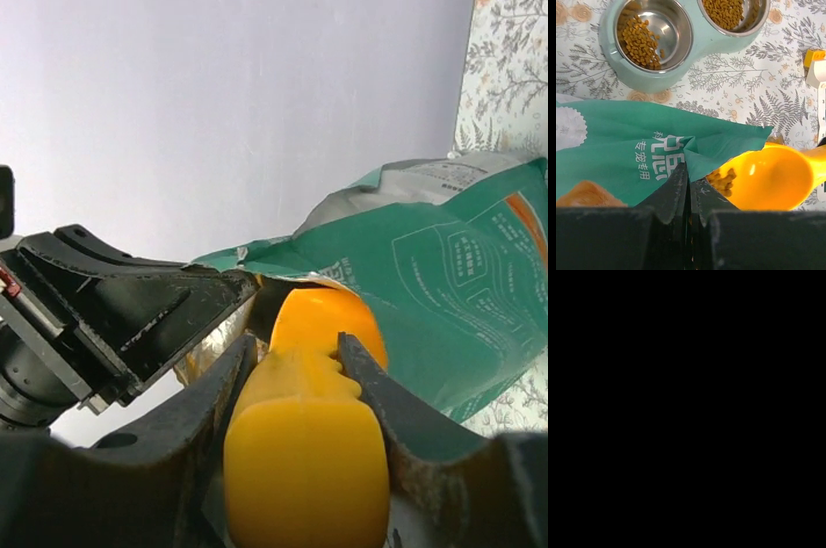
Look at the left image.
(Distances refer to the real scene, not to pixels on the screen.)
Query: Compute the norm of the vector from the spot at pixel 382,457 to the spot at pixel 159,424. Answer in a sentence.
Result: Going straight from the spot at pixel 382,457 to the spot at pixel 159,424 covers 37 millimetres.
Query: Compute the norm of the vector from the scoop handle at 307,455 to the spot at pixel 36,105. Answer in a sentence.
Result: Going straight from the scoop handle at 307,455 to the spot at pixel 36,105 covers 722 millimetres.
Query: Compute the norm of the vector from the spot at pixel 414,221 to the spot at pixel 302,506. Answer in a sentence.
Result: Going straight from the spot at pixel 414,221 to the spot at pixel 302,506 covers 219 millimetres.
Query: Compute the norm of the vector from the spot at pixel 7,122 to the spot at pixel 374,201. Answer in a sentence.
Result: Going straight from the spot at pixel 7,122 to the spot at pixel 374,201 covers 593 millimetres.
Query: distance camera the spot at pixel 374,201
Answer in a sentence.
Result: The spot at pixel 374,201 appears at a camera distance of 274 millimetres.
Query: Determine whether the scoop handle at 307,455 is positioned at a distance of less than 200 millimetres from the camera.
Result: Yep.
